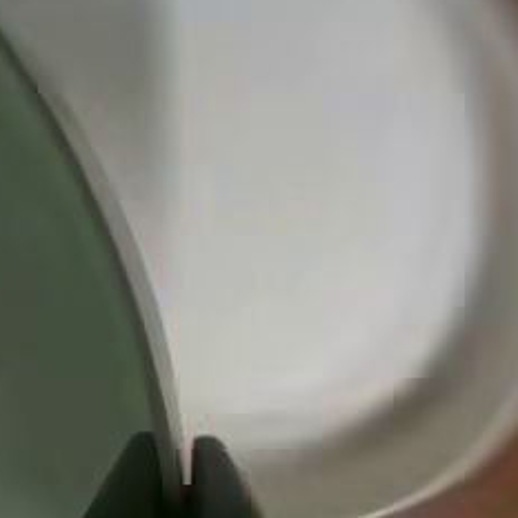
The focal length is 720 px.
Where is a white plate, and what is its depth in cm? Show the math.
Location: (261, 16)
Endpoints: (127, 213), (516, 4)
Apparent span = √((516 - 127)² + (213 - 4)²) = 442 px
Actual span ≈ 10.8 cm
Depth = focal length × actual span / apparent span = 720 × 10.8 / 442 = 17.6 cm
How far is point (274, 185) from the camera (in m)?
0.18
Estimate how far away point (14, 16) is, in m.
0.19
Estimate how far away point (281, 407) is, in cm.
20.5
